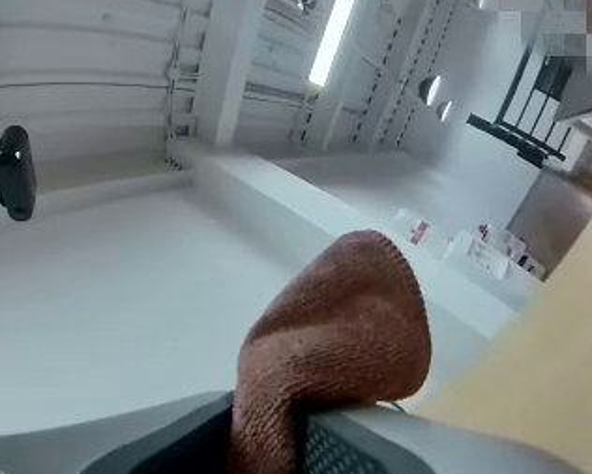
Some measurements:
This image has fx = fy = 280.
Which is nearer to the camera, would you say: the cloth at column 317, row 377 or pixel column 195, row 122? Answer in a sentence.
The cloth at column 317, row 377 is nearer the lens.
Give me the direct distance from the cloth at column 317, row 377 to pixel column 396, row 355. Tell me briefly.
Close to 29 mm.
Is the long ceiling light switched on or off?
The long ceiling light is switched on.
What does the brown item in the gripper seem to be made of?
Soft woven fabric
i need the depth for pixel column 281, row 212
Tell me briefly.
Roughly 1394 mm from the viewpoint.
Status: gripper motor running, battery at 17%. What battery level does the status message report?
17%
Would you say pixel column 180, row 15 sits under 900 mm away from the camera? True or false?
False.
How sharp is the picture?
The picture is somewhat soft and blurry, with little fine detail.
